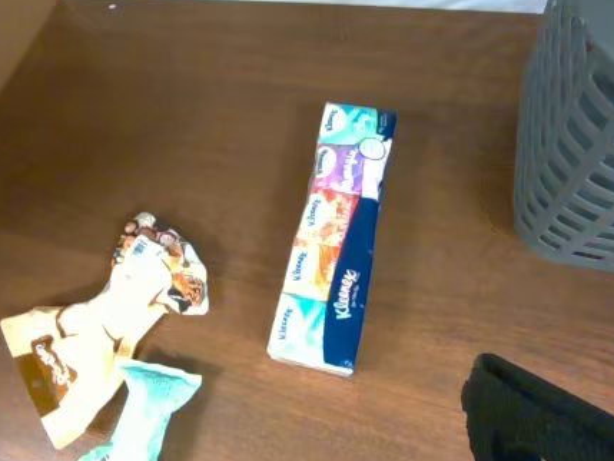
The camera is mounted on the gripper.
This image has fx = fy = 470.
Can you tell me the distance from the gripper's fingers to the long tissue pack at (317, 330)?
31.3 centimeters
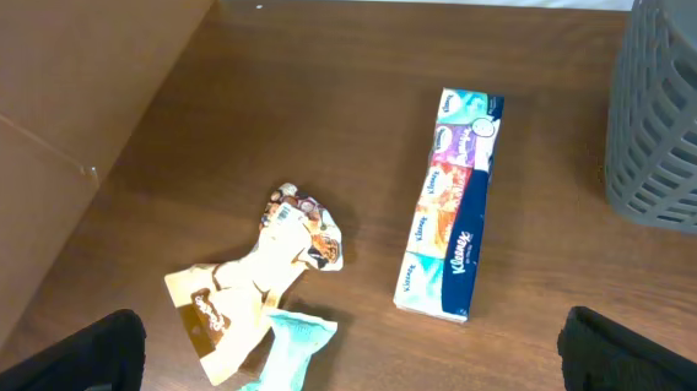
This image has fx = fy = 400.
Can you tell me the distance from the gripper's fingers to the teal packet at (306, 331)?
36.0 centimeters
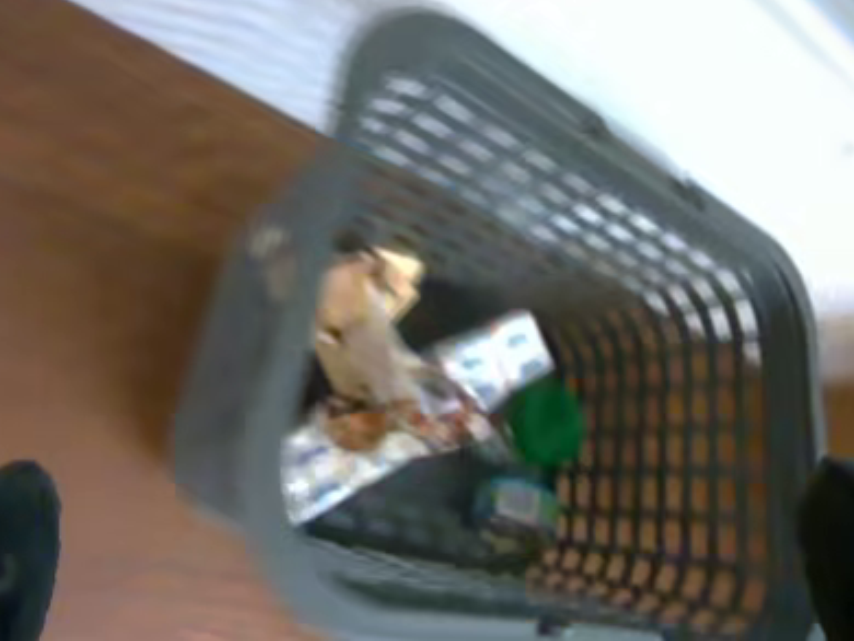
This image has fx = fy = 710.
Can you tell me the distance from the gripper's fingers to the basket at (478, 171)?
40.6 centimeters
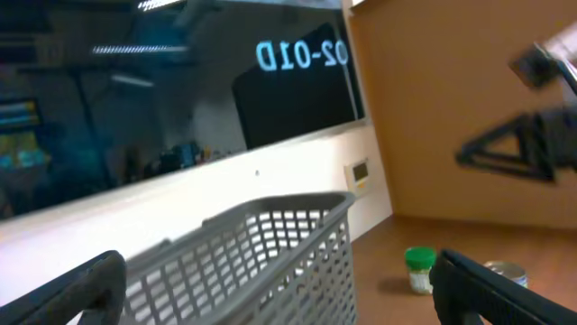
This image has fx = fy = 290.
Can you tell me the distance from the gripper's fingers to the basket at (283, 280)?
28.7 centimeters
